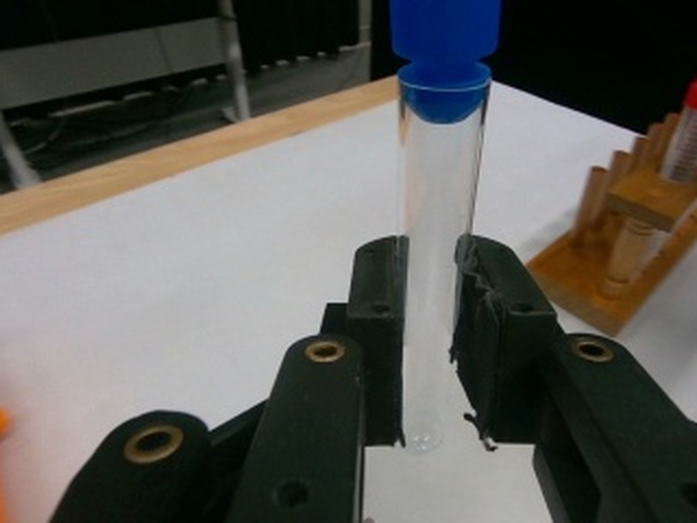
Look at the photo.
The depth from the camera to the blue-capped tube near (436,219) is 7.1 centimetres.
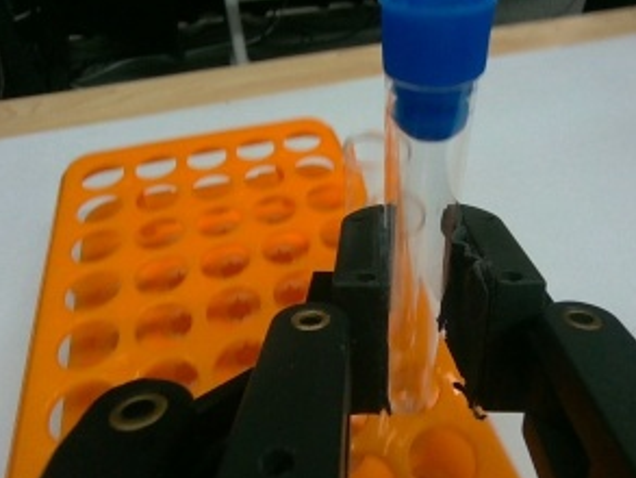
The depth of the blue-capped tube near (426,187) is 6.9 centimetres.
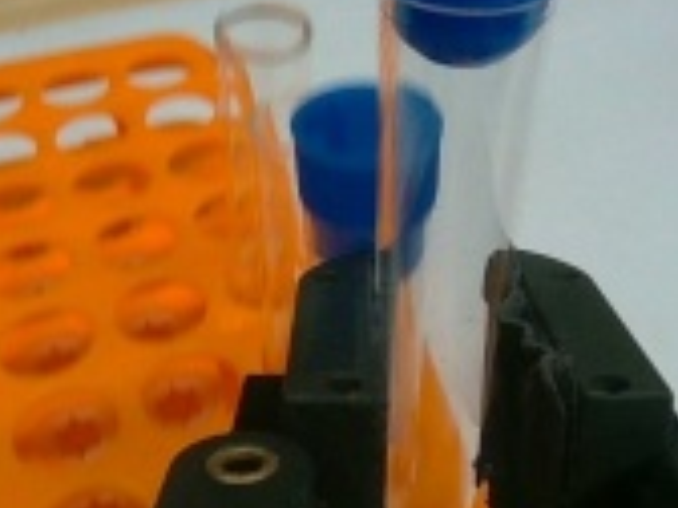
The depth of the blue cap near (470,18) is 6.1 centimetres.
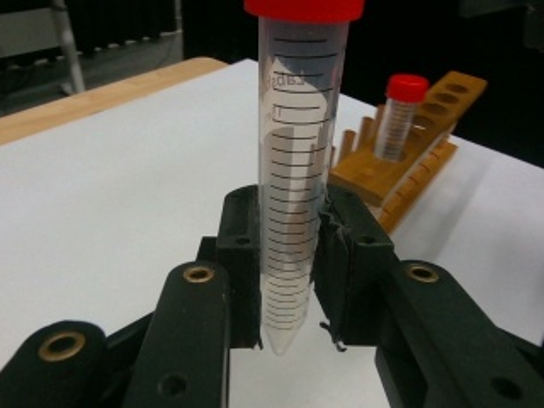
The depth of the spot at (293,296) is 10.3 centimetres.
